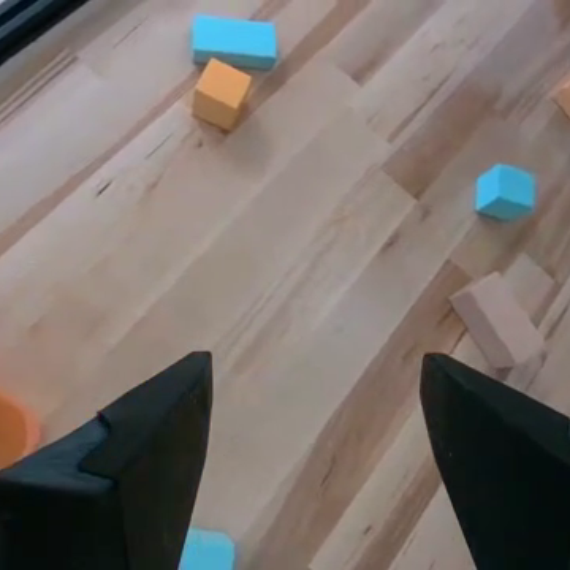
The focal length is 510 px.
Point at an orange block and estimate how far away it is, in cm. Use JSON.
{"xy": [224, 84], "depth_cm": 34.3}
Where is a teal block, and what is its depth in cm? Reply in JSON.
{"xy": [238, 41], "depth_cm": 37.0}
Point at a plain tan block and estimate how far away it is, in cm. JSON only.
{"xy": [505, 334], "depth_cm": 35.2}
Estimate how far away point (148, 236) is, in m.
0.338
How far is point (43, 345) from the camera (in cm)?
30.9
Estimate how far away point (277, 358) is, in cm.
34.0
